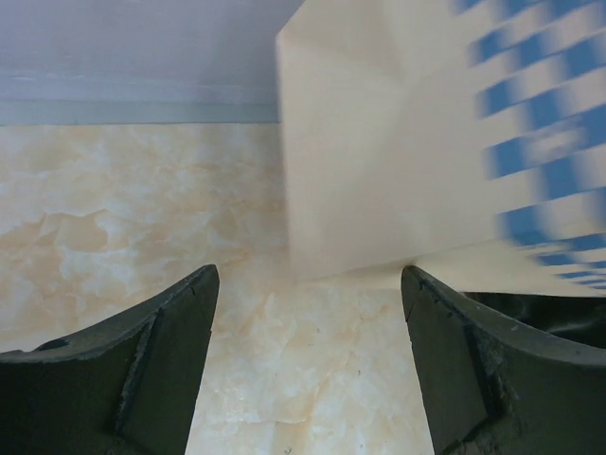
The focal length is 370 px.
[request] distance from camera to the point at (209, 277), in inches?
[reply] 5.4 inches
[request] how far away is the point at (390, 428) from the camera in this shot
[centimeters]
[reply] 30.6 centimeters
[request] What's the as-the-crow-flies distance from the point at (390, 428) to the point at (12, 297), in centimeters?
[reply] 28.5 centimeters
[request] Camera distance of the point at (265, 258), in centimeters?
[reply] 30.0 centimeters
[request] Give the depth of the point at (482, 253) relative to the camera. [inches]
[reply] 5.1 inches
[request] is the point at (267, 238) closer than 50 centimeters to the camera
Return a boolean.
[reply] true
